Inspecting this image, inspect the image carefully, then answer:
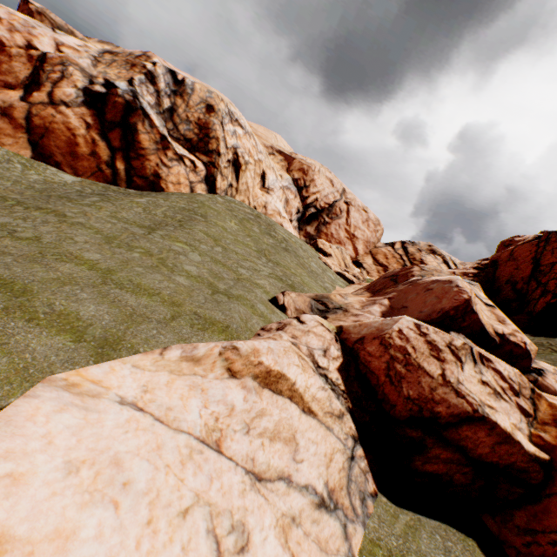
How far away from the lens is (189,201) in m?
25.3

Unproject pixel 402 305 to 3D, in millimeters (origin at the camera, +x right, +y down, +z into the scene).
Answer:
(6127, 1354, 13758)

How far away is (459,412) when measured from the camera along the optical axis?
838 cm

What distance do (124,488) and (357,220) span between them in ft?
197

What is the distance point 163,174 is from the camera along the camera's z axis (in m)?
27.9

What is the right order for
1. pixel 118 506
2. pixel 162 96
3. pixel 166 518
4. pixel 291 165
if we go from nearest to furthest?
pixel 118 506
pixel 166 518
pixel 162 96
pixel 291 165

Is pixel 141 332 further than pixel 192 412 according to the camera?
Yes

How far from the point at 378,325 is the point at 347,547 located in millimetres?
6719

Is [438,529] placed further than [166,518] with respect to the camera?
Yes

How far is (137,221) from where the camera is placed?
1788 cm

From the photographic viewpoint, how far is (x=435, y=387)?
891cm

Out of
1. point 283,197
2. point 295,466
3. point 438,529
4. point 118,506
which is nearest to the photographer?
point 118,506

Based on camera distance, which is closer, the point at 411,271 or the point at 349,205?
the point at 411,271

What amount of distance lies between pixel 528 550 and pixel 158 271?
14.7 metres

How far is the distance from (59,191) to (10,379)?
1991 centimetres

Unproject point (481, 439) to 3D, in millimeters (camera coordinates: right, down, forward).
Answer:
(5912, 4671, 8102)

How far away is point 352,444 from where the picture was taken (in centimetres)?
831

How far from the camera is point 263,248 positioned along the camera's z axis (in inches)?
920

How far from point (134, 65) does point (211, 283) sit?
2743 centimetres

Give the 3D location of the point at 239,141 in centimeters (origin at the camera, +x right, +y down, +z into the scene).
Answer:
(-475, -1680, 3412)

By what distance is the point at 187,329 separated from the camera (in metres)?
9.41

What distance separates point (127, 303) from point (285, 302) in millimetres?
7785

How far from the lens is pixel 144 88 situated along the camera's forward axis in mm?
27203
